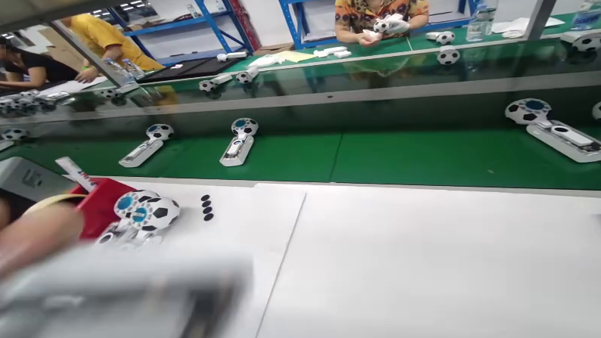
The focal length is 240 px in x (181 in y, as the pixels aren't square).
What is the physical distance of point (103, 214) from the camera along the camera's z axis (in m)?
0.47

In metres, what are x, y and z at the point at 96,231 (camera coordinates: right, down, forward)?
(-0.333, 0.126, 0.460)

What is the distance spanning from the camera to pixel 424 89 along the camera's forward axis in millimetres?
1027

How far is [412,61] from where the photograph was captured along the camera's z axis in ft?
3.66

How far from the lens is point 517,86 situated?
779 mm

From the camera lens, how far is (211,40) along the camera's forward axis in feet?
11.05

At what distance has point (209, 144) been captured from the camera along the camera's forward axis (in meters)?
0.73

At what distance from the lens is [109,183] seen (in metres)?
0.48

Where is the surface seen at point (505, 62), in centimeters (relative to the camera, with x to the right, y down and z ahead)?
(85.9, -58.1, 82.0)

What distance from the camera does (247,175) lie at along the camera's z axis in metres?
0.57

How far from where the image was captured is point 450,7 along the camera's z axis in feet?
7.42
